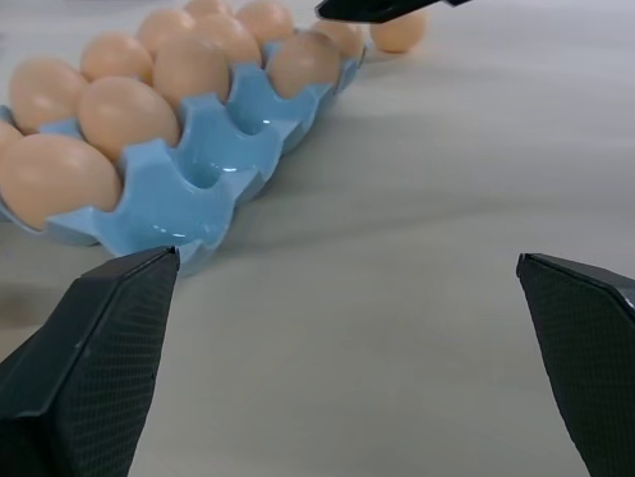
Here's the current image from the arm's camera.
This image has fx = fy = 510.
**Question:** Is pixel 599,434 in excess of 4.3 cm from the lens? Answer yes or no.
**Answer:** Yes.

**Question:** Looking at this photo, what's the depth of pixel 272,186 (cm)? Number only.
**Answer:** 25.3

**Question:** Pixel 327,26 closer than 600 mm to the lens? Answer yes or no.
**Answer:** Yes.

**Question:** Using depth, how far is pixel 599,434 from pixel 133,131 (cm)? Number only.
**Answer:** 19.9

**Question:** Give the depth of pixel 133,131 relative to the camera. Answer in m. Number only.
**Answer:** 0.214

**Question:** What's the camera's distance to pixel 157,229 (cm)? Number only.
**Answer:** 19.9

